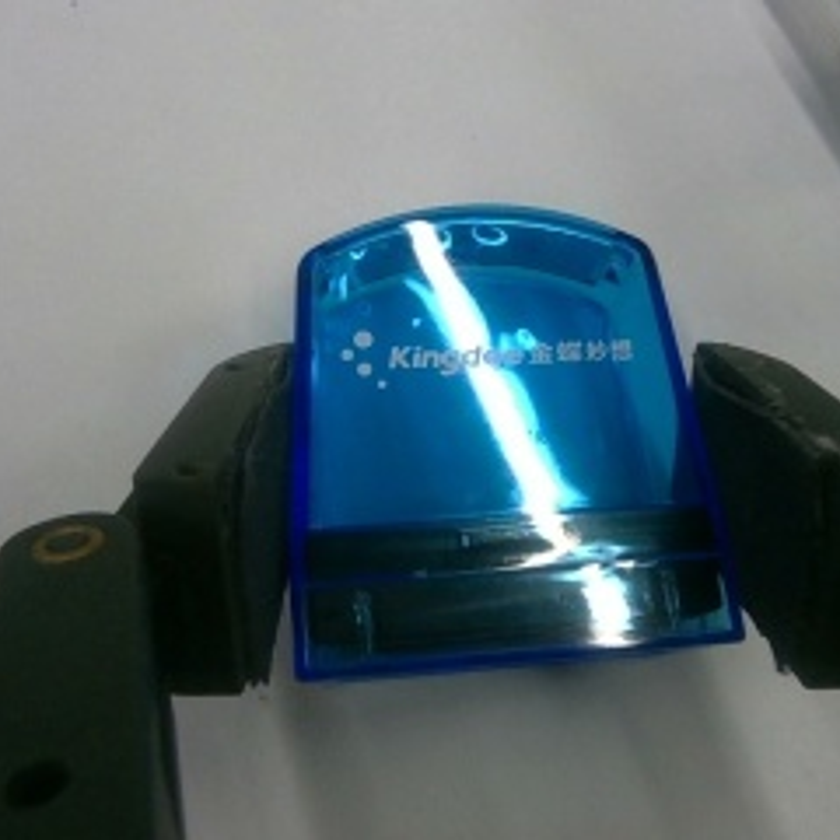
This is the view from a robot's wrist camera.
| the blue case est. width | 4.6 cm. |
